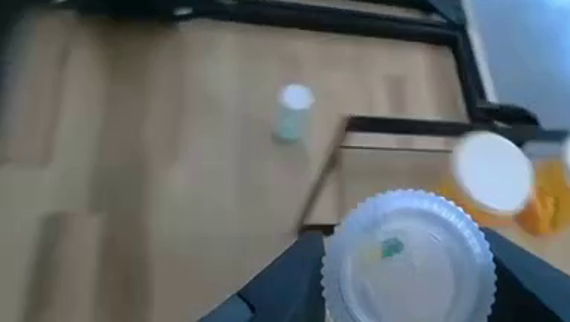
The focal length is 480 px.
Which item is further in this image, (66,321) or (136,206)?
(136,206)

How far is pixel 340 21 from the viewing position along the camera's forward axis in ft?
1.754

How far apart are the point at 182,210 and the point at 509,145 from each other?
27.6 centimetres

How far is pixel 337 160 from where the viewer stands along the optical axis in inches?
12.25

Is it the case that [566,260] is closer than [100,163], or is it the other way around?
[566,260]

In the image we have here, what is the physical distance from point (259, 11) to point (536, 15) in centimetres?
189.1

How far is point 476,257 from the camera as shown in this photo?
8.4cm

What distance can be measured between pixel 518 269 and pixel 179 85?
432 millimetres

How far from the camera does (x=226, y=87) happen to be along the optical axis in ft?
1.597

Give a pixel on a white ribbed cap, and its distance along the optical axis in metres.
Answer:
(408,272), 0.084 metres

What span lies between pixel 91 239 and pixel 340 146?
0.724 ft

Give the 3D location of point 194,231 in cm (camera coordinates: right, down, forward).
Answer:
(-7.3, 5.9, 41.5)

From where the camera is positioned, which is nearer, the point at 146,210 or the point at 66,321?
the point at 66,321

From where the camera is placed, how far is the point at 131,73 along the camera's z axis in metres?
0.477

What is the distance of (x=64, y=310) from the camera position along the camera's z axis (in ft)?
1.228

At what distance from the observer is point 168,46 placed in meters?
0.497

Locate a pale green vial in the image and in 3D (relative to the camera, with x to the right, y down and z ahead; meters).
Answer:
(293, 112), at (0.010, -0.042, 0.426)

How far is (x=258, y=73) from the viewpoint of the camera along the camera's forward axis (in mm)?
499

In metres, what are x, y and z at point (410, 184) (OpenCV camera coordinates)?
(0.080, 0.015, 0.298)
